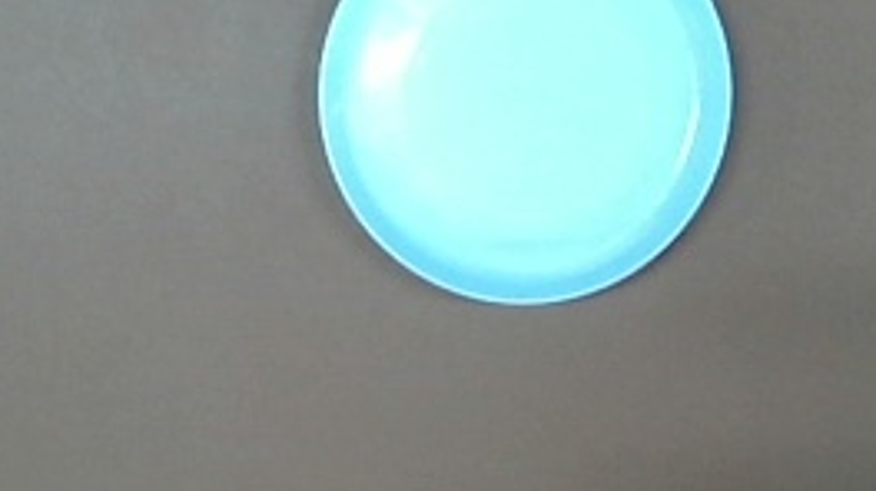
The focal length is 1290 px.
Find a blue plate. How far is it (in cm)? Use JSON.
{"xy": [529, 61], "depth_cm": 58.1}
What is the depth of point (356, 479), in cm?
62.7
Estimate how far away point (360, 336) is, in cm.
61.4
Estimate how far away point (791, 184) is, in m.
0.598
